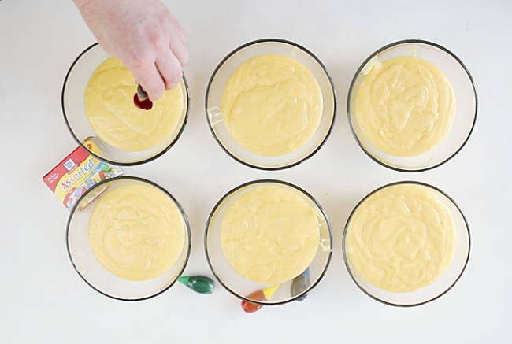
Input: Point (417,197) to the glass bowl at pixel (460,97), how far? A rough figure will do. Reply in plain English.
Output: It's about 6 inches.
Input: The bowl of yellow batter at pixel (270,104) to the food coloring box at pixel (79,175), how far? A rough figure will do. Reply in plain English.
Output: It's about 12 inches.
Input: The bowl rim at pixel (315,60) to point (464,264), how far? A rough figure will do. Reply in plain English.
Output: It's about 14 inches.
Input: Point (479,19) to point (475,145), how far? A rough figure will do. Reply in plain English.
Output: It's about 7 inches.
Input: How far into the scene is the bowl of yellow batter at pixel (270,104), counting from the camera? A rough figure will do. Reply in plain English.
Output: About 38 inches from the camera.
